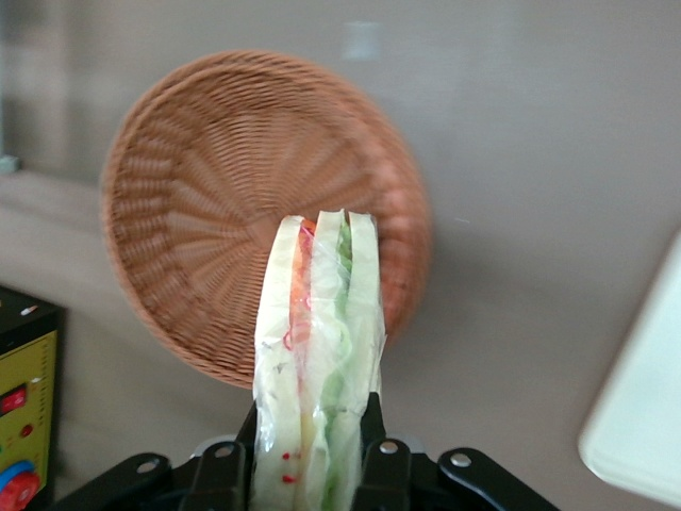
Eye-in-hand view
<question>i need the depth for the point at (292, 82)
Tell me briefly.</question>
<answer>Its depth is about 322mm.</answer>
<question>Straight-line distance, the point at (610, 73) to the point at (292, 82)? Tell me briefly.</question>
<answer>Looks like 250mm.</answer>
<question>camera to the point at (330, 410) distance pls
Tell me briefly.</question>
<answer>Approximately 134mm.</answer>
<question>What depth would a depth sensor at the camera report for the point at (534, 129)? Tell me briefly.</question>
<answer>Roughly 342mm.</answer>
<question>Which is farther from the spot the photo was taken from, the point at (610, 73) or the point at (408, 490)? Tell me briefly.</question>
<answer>Looks like the point at (610, 73).</answer>
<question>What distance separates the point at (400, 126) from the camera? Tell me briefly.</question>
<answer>Looks like 361mm.</answer>
